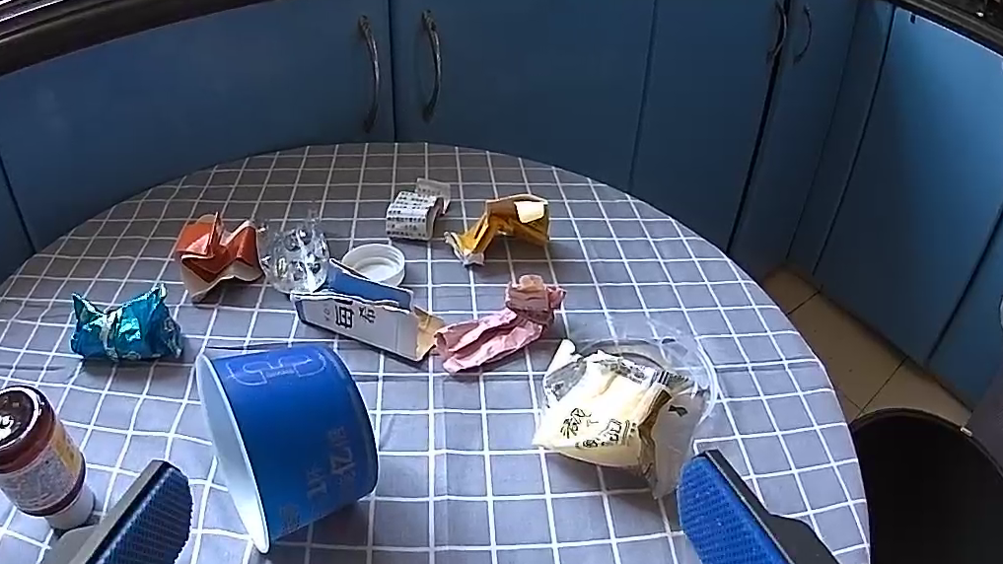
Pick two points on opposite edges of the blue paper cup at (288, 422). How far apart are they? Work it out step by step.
Actual size ≈ 6.9 cm
Endpoints: (270, 349), (313, 520)
Size in pixels = √((313 − 270)² + (520 − 349)²) = 176 px
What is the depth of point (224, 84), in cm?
48.5
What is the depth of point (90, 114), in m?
0.43
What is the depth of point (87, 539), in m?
0.08
